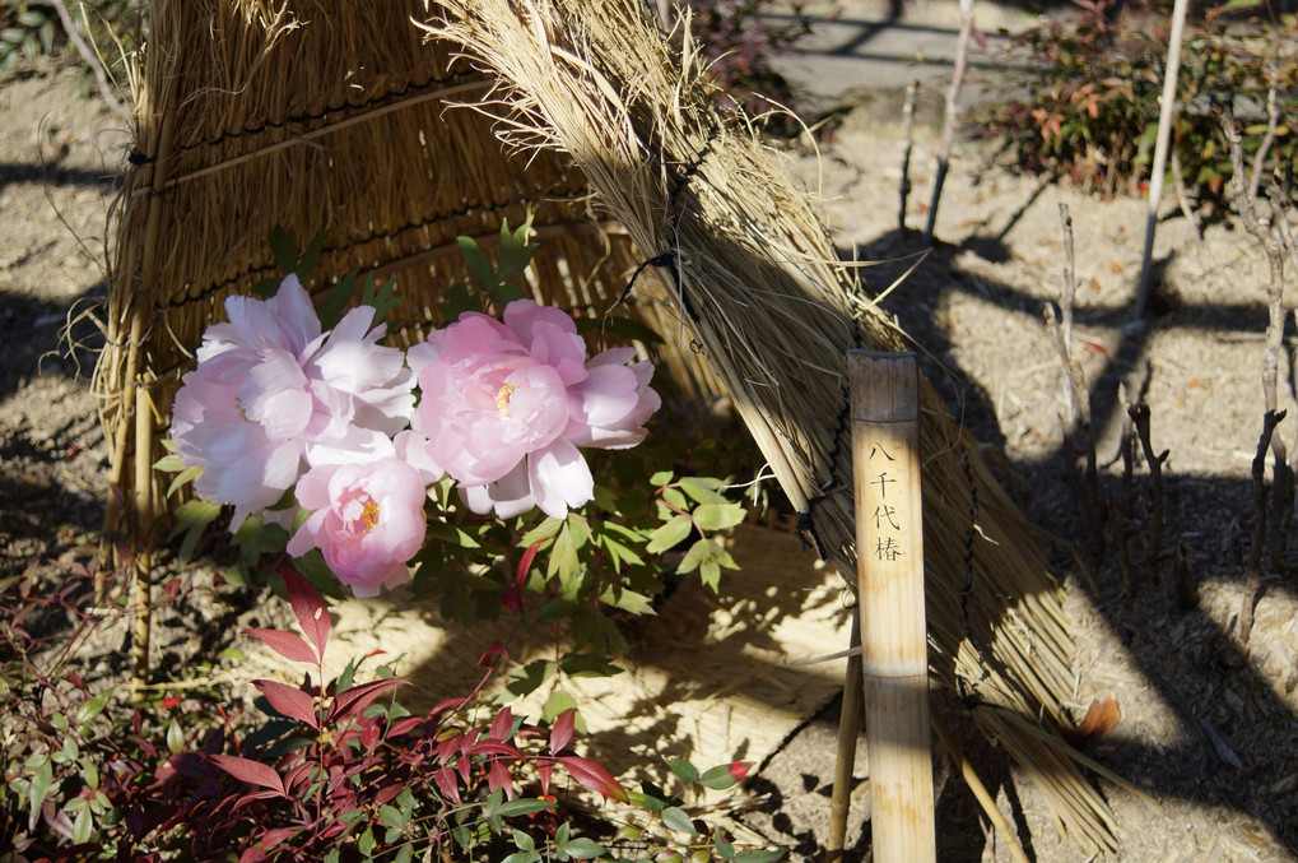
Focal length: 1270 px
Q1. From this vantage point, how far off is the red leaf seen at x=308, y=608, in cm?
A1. About 85.5 centimetres.

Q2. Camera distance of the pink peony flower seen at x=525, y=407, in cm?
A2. 85.2 centimetres or so.

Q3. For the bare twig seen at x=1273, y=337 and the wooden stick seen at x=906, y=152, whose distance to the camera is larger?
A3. It's the wooden stick.

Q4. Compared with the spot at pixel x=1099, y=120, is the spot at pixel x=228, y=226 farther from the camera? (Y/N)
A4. N.

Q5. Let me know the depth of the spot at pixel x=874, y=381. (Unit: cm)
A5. About 77.7 centimetres from the camera.

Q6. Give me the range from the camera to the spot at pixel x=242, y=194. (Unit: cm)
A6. About 109.2 centimetres from the camera.

